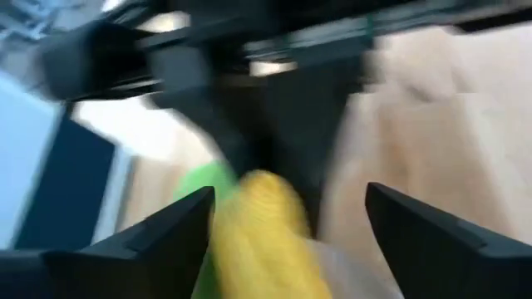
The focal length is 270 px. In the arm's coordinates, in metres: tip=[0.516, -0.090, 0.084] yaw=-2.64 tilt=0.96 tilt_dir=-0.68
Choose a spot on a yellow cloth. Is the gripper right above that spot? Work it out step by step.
Yellow cloth: at (274, 250)
Where the gripper would land: (295, 200)
Error right in the image ≈ -0.003 m
Error up in the image ≈ -0.021 m
Image right, in the arm's axes = (cos(yaw), sin(yaw)) = (cos(-2.64), sin(-2.64)) = (-0.877, -0.481)
Image up, in the arm's axes = (-sin(yaw), cos(yaw)) = (0.481, -0.877)
Move = error right × image right + error up × image up = -0.003 × (-0.877, -0.481) + (-0.021) × (0.481, -0.877) = (-0.007, 0.020) m
New position = tip + move = (0.516, -0.090) + (-0.007, 0.020) = (0.509, -0.070) m
Length of the move = √((-0.007)² + 0.020²) = 0.021 m
Lined up (within 0.02 m)? 0.021 ≥ 0.02, so no
